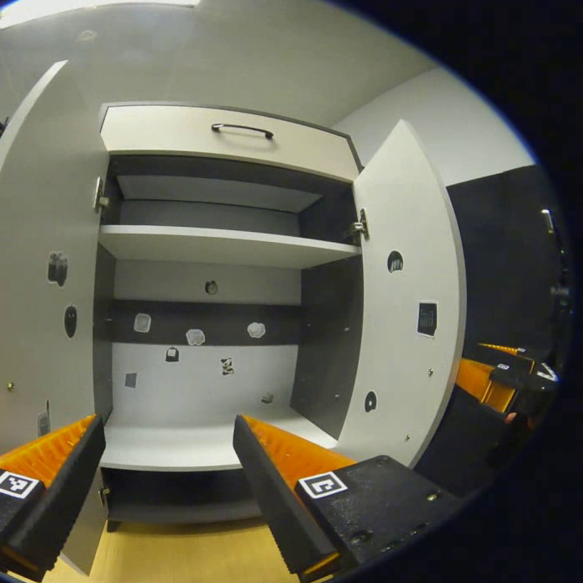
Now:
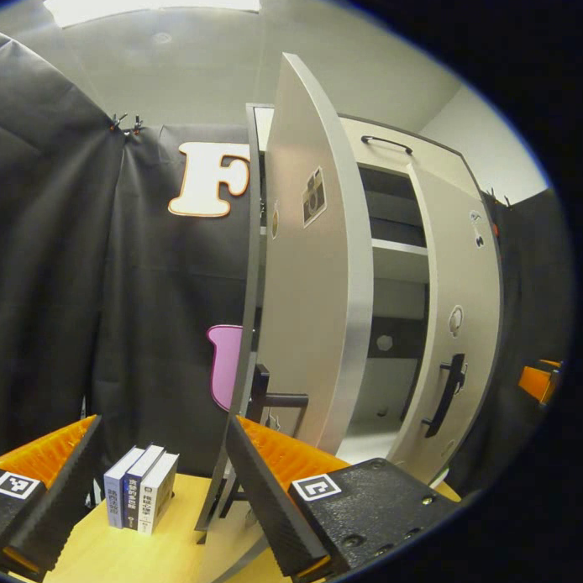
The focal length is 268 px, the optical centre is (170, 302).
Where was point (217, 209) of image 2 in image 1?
hidden
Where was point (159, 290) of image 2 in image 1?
hidden
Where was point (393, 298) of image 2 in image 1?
[263, 285]
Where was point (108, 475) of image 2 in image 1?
hidden
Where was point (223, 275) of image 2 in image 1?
hidden
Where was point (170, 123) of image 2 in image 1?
hidden
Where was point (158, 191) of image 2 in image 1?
hidden
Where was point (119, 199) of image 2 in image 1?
hidden
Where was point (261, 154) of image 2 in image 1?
[95, 153]
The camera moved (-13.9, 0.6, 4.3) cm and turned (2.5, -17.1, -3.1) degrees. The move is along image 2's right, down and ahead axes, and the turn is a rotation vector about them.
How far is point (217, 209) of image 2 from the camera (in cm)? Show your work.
Match in image 1: hidden, so can't triangulate
Depth ~ 67.7 cm
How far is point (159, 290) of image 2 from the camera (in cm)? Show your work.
Match in image 1: hidden, so can't triangulate
Depth ~ 73.9 cm
